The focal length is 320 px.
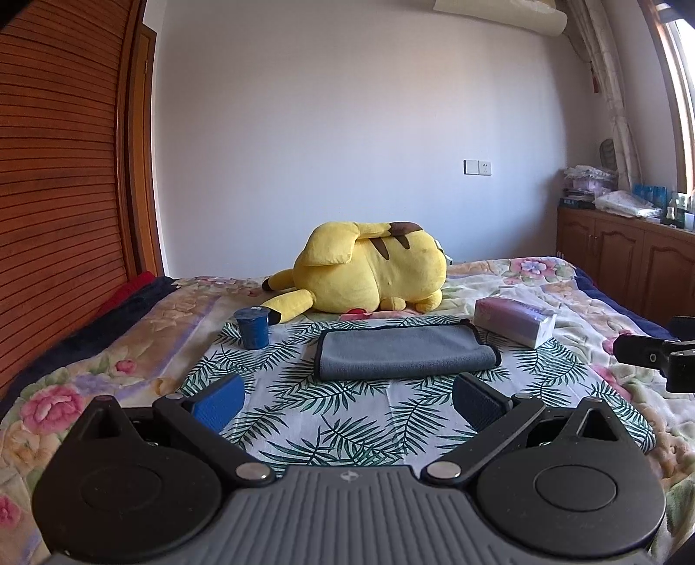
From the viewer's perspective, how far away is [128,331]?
59.7 cm

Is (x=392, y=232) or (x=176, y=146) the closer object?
(x=392, y=232)

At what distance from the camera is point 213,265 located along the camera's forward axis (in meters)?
1.835

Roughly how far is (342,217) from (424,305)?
1086 mm

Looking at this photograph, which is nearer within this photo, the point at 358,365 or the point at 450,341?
the point at 358,365

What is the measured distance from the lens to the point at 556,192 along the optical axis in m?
1.666

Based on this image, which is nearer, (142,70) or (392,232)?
(392,232)

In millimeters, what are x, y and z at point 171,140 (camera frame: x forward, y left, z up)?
(1562, 1090, 973)

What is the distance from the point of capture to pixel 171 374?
0.506m

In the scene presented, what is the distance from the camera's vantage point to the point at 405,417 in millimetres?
387

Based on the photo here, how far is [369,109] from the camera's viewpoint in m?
1.556

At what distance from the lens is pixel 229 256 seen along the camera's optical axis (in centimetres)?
182.1

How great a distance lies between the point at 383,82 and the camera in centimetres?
150.1

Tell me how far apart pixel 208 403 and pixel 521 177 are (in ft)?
6.691

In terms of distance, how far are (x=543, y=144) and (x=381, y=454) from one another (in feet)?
6.723

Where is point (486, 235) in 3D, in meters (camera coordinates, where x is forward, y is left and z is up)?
(1.775, -0.799, 0.387)

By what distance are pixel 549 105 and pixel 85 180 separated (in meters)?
2.341

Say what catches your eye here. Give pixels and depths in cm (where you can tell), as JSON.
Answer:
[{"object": "tissue pack", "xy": [514, 321], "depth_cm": 55.4}, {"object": "blue cup", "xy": [253, 326], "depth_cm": 56.2}, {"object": "yellow plush toy", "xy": [369, 273], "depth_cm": 77.4}, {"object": "leaf-print cloth", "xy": [329, 417], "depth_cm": 39.4}, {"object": "grey towel", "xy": [403, 353], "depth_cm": 52.8}, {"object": "wooden wardrobe", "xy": [65, 173]}]
